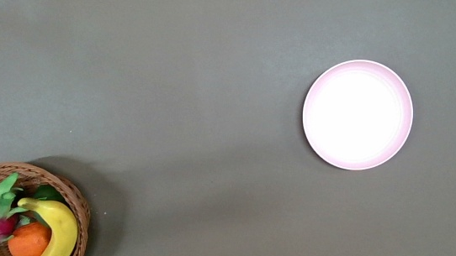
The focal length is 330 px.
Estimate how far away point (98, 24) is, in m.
0.592
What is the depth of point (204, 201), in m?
0.632
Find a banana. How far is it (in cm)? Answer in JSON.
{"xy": [57, 215], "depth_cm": 52.4}
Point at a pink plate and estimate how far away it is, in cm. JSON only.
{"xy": [358, 103], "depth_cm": 59.0}
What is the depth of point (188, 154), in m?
0.620
